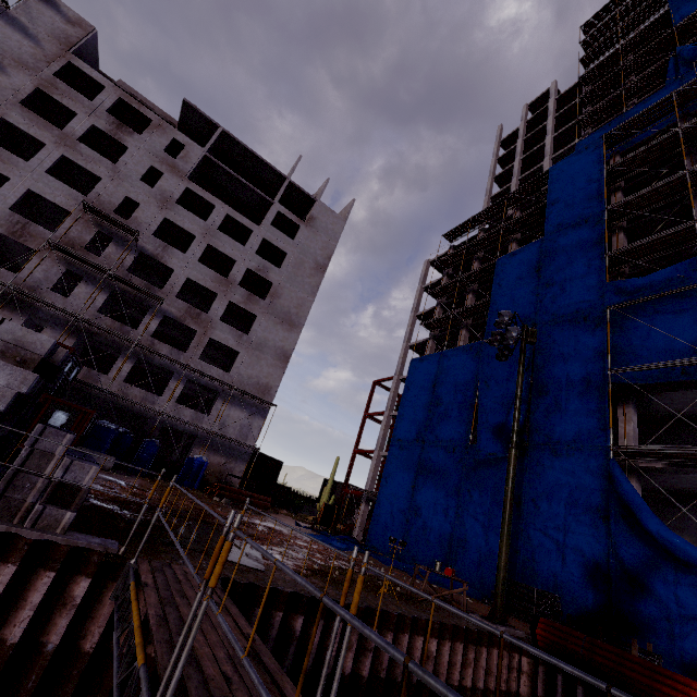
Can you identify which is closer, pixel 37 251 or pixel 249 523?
pixel 249 523

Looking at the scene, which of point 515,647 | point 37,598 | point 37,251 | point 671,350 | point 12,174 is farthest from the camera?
point 12,174

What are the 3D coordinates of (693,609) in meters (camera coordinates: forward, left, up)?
(11.88, -11.75, -8.89)

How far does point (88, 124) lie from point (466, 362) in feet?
119

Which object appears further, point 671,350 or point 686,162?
point 686,162

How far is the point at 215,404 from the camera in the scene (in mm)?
29688

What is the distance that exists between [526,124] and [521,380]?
1947 inches

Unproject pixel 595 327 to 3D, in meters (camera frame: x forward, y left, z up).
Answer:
(19.59, -13.87, 1.19)

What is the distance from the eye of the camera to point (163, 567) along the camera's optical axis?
5.88 meters

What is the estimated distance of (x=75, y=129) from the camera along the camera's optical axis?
2828 cm

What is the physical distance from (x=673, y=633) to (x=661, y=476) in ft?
22.0

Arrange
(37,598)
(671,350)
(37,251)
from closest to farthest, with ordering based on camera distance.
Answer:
(37,598)
(671,350)
(37,251)

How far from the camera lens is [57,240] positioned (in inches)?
1025

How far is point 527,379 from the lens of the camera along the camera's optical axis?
832 inches

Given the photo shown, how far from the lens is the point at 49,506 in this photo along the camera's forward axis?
5812mm

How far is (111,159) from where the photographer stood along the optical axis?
108 ft

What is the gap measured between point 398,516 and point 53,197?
3496cm

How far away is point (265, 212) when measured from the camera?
128ft

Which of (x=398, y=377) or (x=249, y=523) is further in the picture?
(x=398, y=377)

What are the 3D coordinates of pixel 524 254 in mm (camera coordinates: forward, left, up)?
(26969, -13611, 7290)

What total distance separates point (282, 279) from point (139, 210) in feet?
44.0

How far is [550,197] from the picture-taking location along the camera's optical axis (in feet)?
90.5

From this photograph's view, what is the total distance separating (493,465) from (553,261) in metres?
14.6
